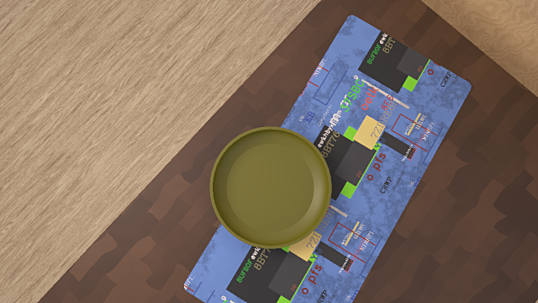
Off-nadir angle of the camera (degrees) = 8
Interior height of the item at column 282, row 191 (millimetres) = 21
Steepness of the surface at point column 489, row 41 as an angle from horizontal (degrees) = 90
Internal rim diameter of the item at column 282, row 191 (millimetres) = 182
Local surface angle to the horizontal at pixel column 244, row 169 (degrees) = 0
